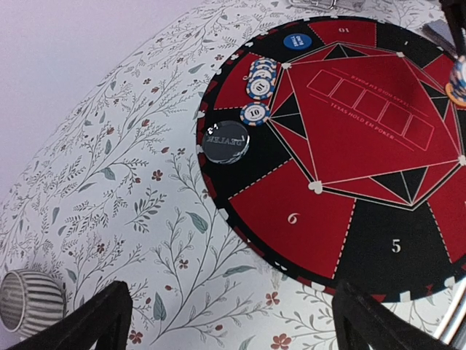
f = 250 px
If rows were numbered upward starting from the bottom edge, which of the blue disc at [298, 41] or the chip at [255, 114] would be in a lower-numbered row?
The chip

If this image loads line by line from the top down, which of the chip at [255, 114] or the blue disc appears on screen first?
The blue disc

